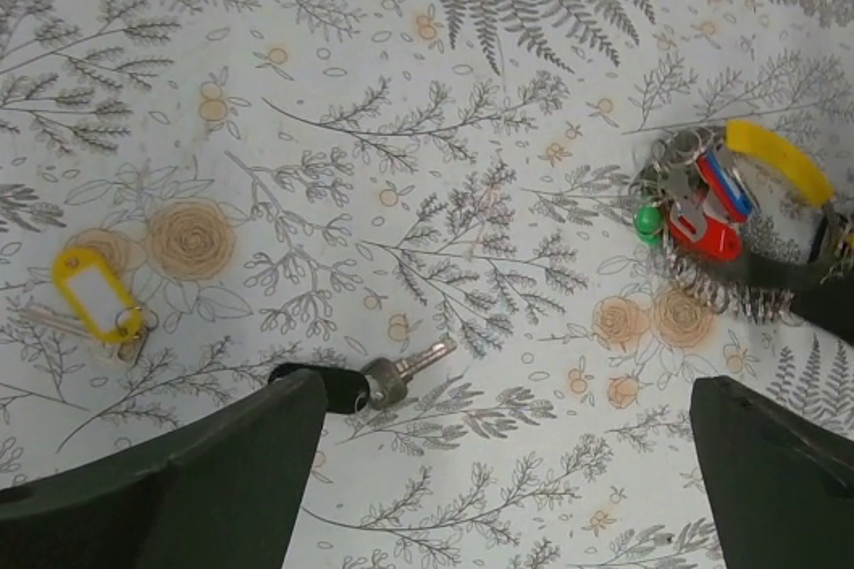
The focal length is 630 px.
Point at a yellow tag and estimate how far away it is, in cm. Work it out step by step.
Location: (102, 301)
Endpoints: (64, 250), (130, 340)
Span in pixels = √((130 - 64)² + (340 - 250)²) = 112 px
Physical span ≈ 5.0 cm
Distance = focal length · physical span / span in pixels = 630 · 5.0 / 112 = 28.1 cm
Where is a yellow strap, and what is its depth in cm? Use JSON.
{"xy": [751, 139], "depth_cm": 35.9}
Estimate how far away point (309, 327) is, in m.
0.308
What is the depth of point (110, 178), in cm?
29.1
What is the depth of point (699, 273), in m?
0.362
